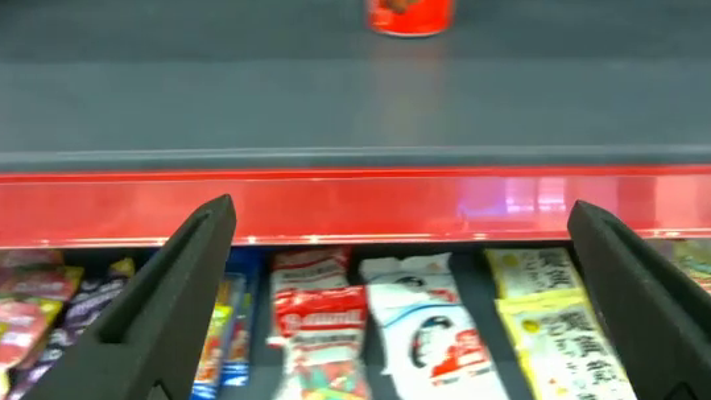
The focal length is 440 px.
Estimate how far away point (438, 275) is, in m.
0.627
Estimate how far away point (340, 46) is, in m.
0.319
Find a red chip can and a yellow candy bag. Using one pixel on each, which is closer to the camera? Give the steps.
Red chip can: at (409, 11), depth ≈ 31.8 cm
Yellow candy bag: at (571, 365), depth ≈ 52.9 cm
Depths: 31.8 < 52.9
Closer to the camera: red chip can
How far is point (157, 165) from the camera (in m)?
0.217
